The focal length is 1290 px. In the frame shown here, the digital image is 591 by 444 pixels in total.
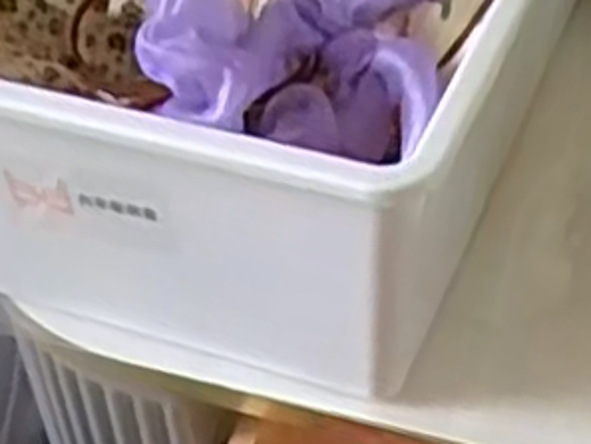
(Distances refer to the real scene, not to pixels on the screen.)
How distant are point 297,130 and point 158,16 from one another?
5.2cm

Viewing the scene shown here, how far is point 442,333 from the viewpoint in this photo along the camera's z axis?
1.342 ft

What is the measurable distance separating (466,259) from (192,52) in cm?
13.3

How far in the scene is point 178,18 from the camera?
34.9 cm

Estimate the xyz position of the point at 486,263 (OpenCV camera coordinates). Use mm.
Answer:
(64, 14, 430)

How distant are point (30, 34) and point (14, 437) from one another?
24.4cm

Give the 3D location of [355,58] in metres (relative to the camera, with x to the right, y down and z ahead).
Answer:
(0.017, -0.046, 0.373)

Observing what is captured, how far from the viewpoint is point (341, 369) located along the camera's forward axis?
15.16 inches

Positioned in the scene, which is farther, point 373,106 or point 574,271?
point 574,271

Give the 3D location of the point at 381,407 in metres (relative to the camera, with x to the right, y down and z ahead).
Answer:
(0.026, 0.056, 0.390)

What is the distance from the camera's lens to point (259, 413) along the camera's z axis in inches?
17.71

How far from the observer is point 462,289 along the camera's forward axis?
0.422 meters

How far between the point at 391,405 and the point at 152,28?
13.2 centimetres

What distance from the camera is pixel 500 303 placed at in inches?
16.51

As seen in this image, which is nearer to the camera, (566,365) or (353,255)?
(353,255)

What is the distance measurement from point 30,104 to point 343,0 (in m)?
0.093

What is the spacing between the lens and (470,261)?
43.0 centimetres

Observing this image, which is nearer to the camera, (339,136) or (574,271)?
(339,136)

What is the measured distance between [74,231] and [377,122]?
0.317 feet

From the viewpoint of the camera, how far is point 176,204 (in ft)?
1.191

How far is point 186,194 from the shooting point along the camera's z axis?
36.0cm
